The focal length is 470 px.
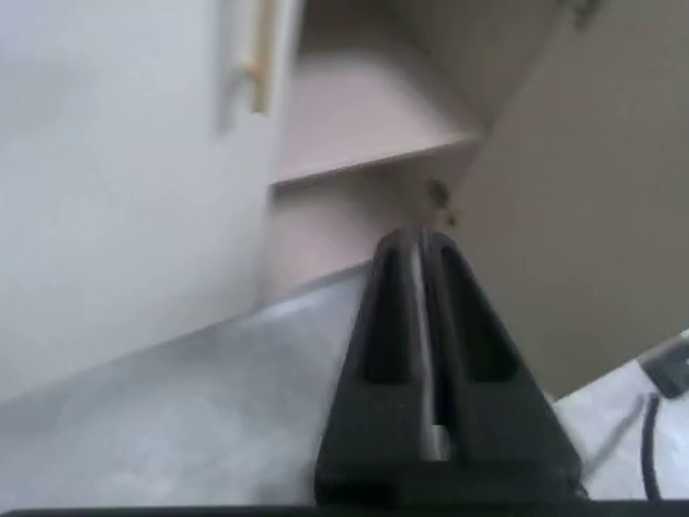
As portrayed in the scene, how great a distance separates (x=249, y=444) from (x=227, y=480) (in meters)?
0.062

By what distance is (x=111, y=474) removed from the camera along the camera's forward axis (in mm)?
724

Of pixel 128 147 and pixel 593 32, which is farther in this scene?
pixel 593 32

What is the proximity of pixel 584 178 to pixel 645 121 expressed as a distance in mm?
107

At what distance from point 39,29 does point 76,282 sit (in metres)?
0.273

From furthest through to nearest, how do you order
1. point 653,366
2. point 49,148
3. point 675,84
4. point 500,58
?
point 653,366, point 500,58, point 675,84, point 49,148

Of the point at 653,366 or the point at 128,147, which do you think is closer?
the point at 128,147

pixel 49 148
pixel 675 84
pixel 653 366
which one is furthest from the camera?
pixel 653 366

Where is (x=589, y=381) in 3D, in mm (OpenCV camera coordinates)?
(412, 207, 750)

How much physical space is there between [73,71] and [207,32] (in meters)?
0.094

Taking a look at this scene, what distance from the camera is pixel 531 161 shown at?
66.9 cm

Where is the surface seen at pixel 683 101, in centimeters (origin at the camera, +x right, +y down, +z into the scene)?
(37.6, -17.5, 48.5)

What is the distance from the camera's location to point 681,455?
0.975 metres

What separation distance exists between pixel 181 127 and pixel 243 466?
0.584 metres

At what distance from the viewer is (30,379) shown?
0.590 m

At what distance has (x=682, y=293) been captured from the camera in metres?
0.567

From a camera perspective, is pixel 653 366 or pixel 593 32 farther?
pixel 653 366

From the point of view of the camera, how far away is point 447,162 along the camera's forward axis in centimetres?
81.8

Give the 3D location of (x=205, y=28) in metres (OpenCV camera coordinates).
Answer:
(-0.101, -0.169, 0.350)

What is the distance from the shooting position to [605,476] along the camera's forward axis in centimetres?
89.5

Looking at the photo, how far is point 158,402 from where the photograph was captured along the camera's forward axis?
0.789 m

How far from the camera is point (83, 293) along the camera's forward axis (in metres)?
0.514

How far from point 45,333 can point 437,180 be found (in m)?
0.635
